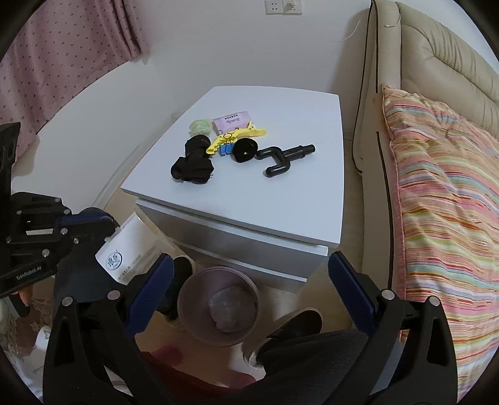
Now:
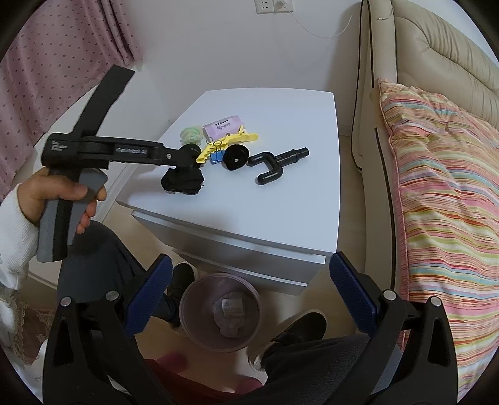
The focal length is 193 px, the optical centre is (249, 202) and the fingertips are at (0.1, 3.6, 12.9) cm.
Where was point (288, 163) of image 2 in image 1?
[295, 158]
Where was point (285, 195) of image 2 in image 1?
[291, 188]
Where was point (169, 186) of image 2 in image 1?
[178, 174]
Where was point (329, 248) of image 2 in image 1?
[333, 238]
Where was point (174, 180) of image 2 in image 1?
[183, 169]
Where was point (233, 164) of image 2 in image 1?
[241, 157]
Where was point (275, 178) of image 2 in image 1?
[282, 172]
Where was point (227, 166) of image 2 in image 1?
[236, 158]
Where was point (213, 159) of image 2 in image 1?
[222, 151]
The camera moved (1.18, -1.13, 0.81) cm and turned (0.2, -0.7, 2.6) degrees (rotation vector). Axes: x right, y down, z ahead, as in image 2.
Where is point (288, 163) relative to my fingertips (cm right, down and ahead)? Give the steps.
Same point in image 1: (295, 158)
Lens distortion: small
With the camera's turn undone = (295, 158) rotated by (-0.2, 0.7, -2.6) degrees = (295, 156)
Disparity in x = 295 - 288 = 7 px, too small to triangulate
Depth by eye: about 25.4 cm
Right of the camera: about 5.3 cm
Down from the camera: about -5.2 cm
From the fingertips = (right, down, depth) - fingertips = (5.3, -5.2, 25.4) - (0.1, 3.6, 12.9) = (5.2, -8.8, 12.5) cm
Between the fingers? no
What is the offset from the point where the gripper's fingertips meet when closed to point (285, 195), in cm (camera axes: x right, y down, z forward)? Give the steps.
Same point in image 1: (291, 188)
Lens distortion: small
With the camera's turn undone = (291, 188) rotated by (-0.2, 0.7, -2.6) degrees = (293, 187)
Disparity in x = 293 - 285 = 8 px, too small to triangulate
Depth by eye: about 23.1 cm
Right of the camera = (x - centre x) * depth / focal length = (285 - 249) * 23.1 / 193 = 4.3 cm
Down from the camera = (y - centre y) * depth / focal length = (195 - 202) * 23.1 / 193 = -0.8 cm
From the fingertips = (right, down, depth) - fingertips = (4.3, -0.8, 23.1) - (0.1, 3.6, 12.9) = (4.2, -4.4, 10.2) cm
Between the fingers? no
